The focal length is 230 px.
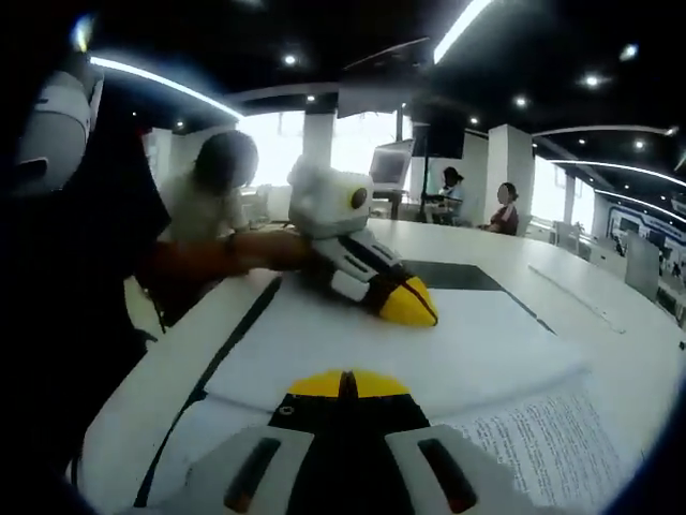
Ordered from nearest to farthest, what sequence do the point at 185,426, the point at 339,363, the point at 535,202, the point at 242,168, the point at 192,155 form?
the point at 185,426, the point at 339,363, the point at 242,168, the point at 535,202, the point at 192,155

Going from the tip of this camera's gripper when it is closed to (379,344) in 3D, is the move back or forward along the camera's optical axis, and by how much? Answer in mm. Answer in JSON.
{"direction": "forward", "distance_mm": 35}

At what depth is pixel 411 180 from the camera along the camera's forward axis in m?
4.105

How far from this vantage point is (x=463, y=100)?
2710 mm

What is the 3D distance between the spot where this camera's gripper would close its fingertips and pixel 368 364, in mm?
18

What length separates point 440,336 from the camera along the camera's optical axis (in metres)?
0.173

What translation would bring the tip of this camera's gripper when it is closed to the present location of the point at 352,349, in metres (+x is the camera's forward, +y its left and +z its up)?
(0.030, 0.008, -0.006)

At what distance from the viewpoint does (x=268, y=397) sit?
0.346 ft

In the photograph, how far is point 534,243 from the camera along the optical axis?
0.715m

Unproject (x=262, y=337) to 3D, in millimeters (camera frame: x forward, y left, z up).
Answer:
(160, 66, -56)

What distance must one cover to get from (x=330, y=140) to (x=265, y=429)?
15.810 ft

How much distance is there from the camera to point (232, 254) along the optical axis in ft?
0.845

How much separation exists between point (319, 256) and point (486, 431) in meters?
0.192

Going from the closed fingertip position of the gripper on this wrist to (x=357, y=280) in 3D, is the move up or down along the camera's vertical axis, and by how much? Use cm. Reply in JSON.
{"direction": "up", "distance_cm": 4.2}

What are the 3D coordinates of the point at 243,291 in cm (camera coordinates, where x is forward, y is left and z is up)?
(23.4, 11.6, -2.9)

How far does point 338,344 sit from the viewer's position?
161mm

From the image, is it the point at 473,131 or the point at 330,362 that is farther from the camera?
the point at 473,131

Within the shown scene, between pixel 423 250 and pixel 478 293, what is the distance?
20.0 centimetres

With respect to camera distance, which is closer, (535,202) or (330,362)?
(330,362)

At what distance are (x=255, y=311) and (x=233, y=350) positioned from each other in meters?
0.059

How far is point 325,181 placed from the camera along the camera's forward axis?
0.614 feet

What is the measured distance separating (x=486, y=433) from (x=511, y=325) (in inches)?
5.62

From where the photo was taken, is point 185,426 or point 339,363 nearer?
point 185,426

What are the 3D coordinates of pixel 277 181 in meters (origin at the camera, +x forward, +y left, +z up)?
(4.332, 1.464, 1.748)

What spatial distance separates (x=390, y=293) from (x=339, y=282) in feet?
0.150

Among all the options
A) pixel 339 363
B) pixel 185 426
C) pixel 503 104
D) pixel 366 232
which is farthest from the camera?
pixel 503 104

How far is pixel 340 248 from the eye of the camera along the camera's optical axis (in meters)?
0.212
